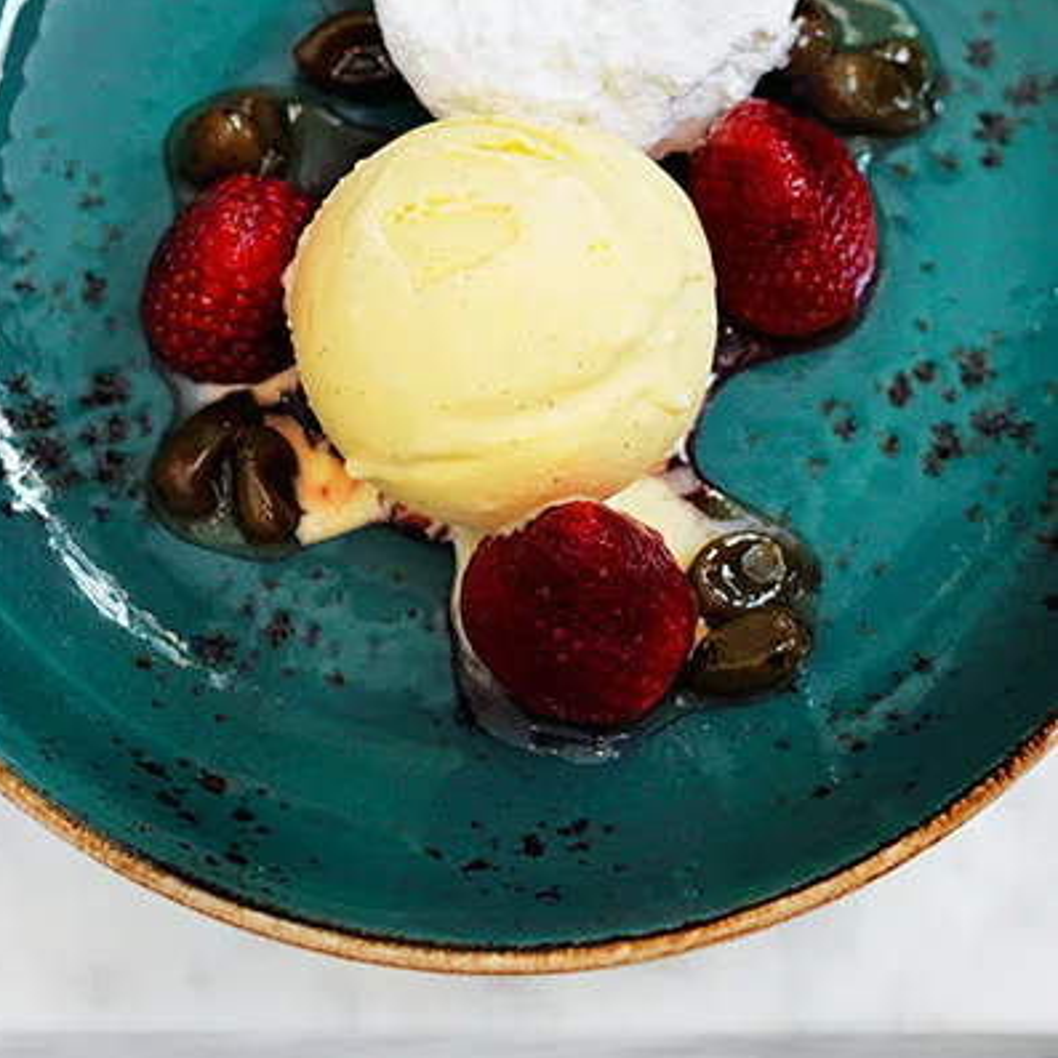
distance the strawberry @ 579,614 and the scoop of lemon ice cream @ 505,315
About 50 millimeters.
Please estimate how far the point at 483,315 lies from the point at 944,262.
Just about 91 millimeters.
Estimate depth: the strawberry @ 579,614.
Approximately 652 millimeters.
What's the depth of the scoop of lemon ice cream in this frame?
It's about 663 millimeters away.
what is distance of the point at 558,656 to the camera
Somewhere near 657 millimeters.
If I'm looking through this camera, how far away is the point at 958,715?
671 millimeters or so.
